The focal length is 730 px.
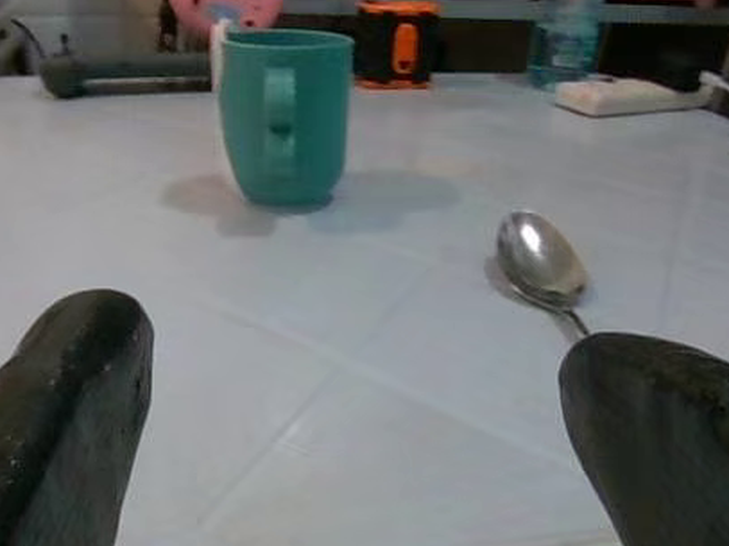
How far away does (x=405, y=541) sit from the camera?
20.9cm

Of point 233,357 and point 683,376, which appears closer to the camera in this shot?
point 683,376

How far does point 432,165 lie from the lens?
0.54m

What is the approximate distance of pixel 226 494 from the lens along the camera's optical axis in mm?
217

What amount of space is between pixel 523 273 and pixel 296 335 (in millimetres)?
116

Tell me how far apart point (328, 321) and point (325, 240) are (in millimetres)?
90

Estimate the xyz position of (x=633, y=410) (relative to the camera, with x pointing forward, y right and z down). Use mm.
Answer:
(89, 32, 17)

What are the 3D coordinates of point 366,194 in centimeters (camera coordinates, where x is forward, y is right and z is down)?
(47.5, 0.0, -5.1)

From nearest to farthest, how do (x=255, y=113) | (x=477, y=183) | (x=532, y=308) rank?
(x=532, y=308)
(x=255, y=113)
(x=477, y=183)

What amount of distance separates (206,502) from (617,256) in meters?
0.28

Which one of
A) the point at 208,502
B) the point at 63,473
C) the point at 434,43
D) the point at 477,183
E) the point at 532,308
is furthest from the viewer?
the point at 434,43

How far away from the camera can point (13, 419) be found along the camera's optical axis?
0.07 metres

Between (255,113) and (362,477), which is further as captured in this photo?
(255,113)

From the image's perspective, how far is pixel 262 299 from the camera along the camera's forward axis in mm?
332

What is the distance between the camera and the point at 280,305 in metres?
0.33

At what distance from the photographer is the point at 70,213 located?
0.41m

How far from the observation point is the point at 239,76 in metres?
0.39

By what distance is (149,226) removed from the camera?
0.40 meters

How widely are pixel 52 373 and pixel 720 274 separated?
39.6 cm

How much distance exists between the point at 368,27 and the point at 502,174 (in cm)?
31.5

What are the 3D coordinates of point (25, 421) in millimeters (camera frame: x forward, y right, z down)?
(65, -31, 14)

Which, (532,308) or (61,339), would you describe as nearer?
(61,339)

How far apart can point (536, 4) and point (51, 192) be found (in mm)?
661
